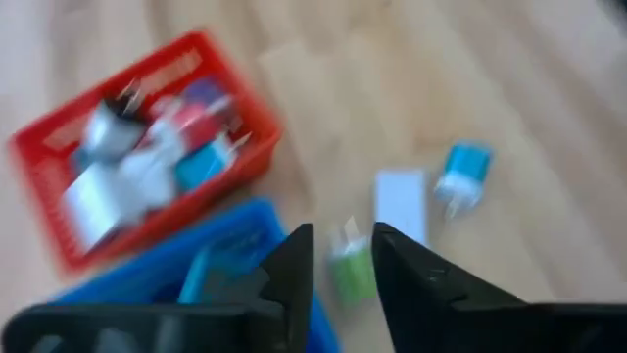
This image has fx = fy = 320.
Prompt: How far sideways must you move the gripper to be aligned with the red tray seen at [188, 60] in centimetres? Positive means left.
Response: 10.8

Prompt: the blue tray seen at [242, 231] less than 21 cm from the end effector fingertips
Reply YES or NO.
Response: YES.

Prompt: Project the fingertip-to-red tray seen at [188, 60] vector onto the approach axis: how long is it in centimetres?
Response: 15.9

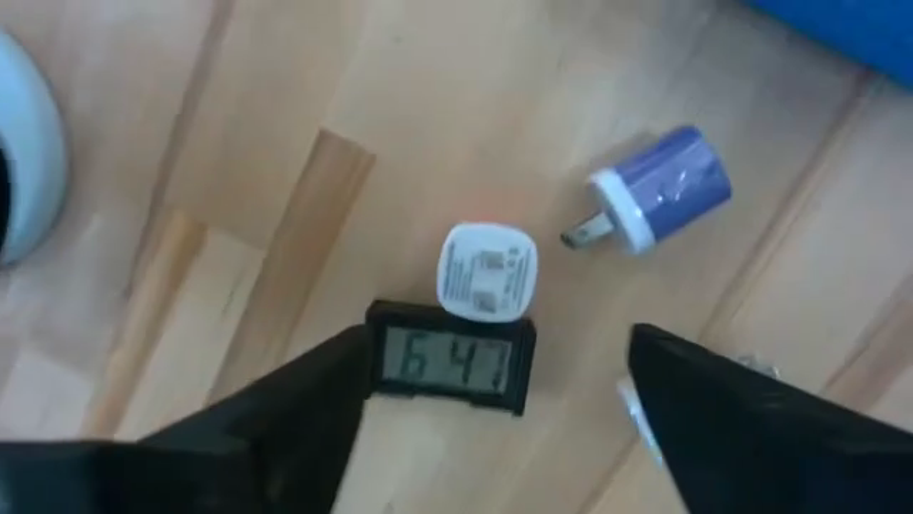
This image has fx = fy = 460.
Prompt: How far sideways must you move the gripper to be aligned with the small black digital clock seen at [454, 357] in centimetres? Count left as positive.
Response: 1.3

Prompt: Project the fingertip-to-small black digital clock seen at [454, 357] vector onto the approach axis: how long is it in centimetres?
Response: 5.0

